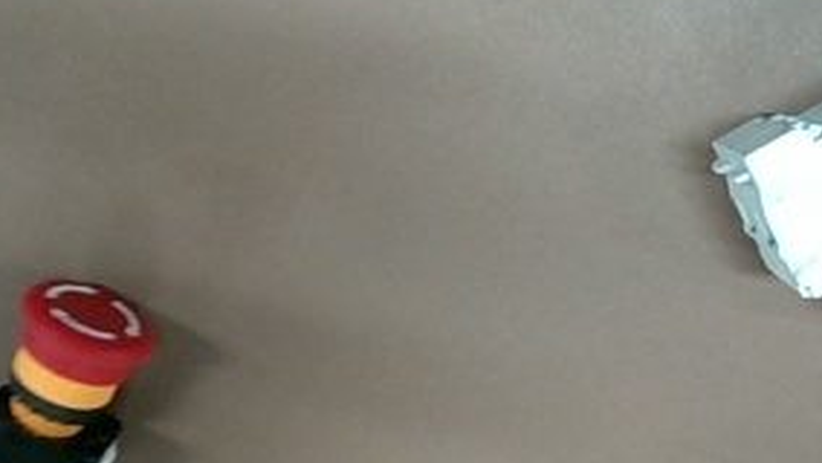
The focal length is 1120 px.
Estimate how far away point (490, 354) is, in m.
0.331
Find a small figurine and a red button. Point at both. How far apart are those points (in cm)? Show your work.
Small figurine: pixel (44, 432), depth ≈ 31.6 cm
Red button: pixel (88, 331), depth ≈ 30.4 cm
Offset in the image plane ≈ 3.3 cm
Depth offset = 31.6 - 30.4 = 1.2 cm
Straight-line distance = √(offset in the image plane² + depth offset²) = √(3.3² + 1.2²) = 3.5 cm
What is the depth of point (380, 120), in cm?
31.6
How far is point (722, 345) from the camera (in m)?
0.330
